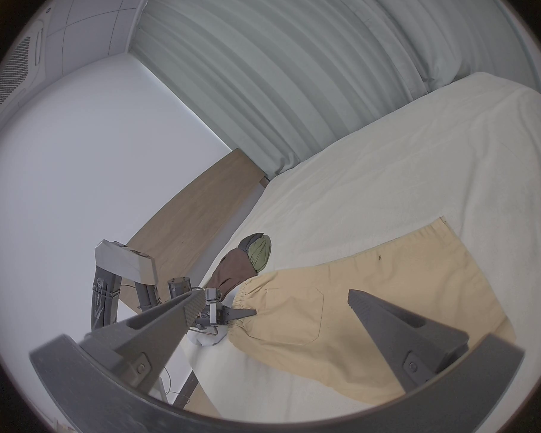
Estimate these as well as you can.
Looking through the camera, the point at (x=281, y=261) is about 489 mm away.
The distance from the point at (x=232, y=277) to the point at (x=286, y=138) is 1127 mm.
The picture puts the point at (x=232, y=277) at a depth of 537 mm.
A string stretched from the point at (x=169, y=210) to the point at (x=281, y=261) would measure 842 mm.
Measured from the camera, the point at (x=298, y=156) sits behind the point at (x=169, y=210) by 357 mm.
Seen from the camera, the point at (x=238, y=189) lies at a depth of 1303 mm.
The point at (x=337, y=116) sits 913 mm from the camera.
The camera's distance to the point at (x=286, y=138) comes out to 1202 mm.
